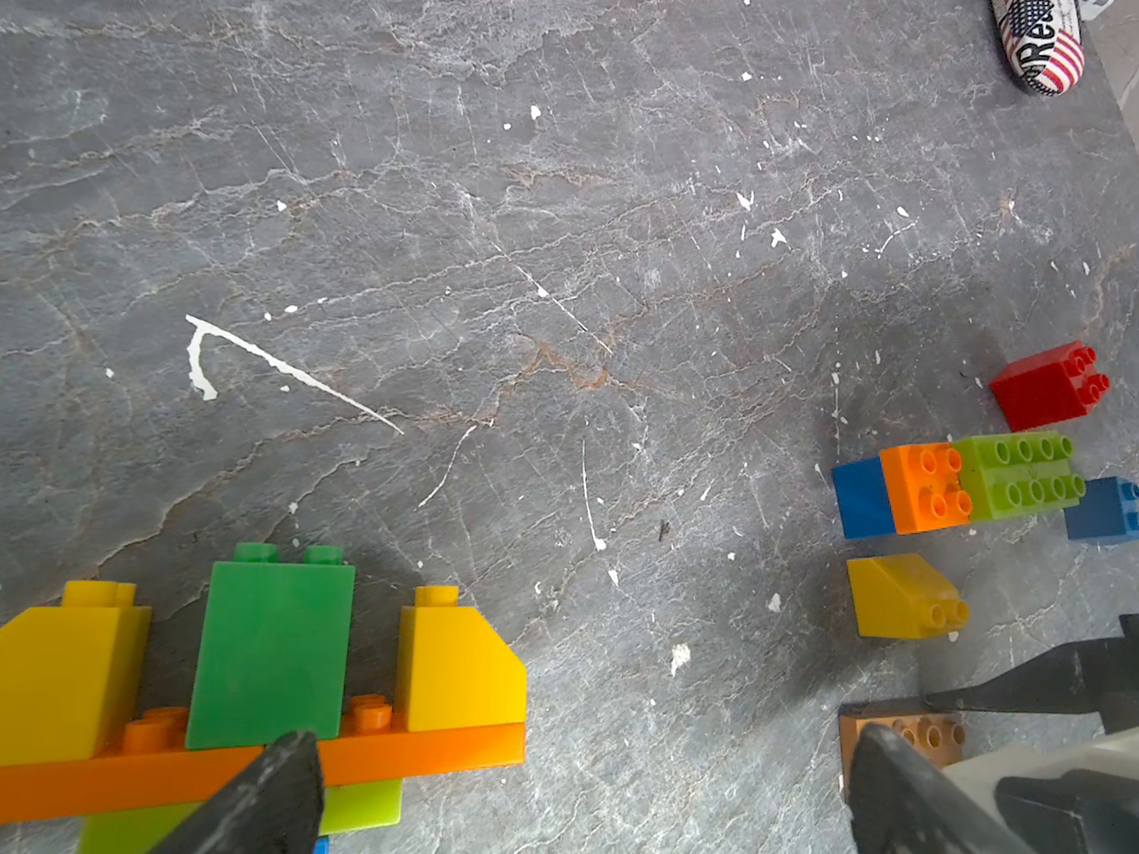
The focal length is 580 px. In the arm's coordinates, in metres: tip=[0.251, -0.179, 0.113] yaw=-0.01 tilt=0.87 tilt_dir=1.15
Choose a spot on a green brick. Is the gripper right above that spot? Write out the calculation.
Green brick: pixel (278, 609)
Spot straight below the gripper: (476, 721)
Offset right in the picture ≈ -0.049 m
Offset up in the picture ≈ 0.026 m
Picture right, in the arm's axes = (cos(yaw), sin(yaw)) = (cos(-0.01), sin(-0.01)) = (1.000, -0.010)
Picture up, in the arm's axes = (-sin(yaw), cos(yaw)) = (0.010, 1.000)
Move = offset right × picture right + offset up × picture up = -0.049 × (1.000, -0.010) + 0.026 × (0.010, 1.000) = (-0.049, 0.026) m
Target = tip + move = (0.251, -0.179) + (-0.049, 0.026) = (0.202, -0.153) m
Distance to move = √((-0.049)² + 0.026²) = 0.055 m
Lined up (within 0.02 m)? 0.055 ≥ 0.02, so no
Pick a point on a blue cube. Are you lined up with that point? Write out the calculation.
Blue cube: pixel (1108, 519)
Spot straight below the gripper: (476, 721)
Offset right in the picture ≈ 0.361 m
Offset up in the picture ≈ 0.078 m
Picture right, in the arm's axes = (cos(yaw), sin(yaw)) = (cos(-0.01), sin(-0.01)) = (1.000, -0.010)
Picture up, in the arm's axes = (-sin(yaw), cos(yaw)) = (0.010, 1.000)
Move = offset right × picture right + offset up × picture up = 0.361 × (1.000, -0.010) + 0.078 × (0.010, 1.000) = (0.362, 0.074) m
Target = tip + move = (0.251, -0.179) + (0.362, 0.074) = (0.613, -0.105) m
Distance to move = √(0.362² + 0.074²) = 0.369 m
Lined up (within 0.02 m)? 0.369 ≥ 0.02, so no
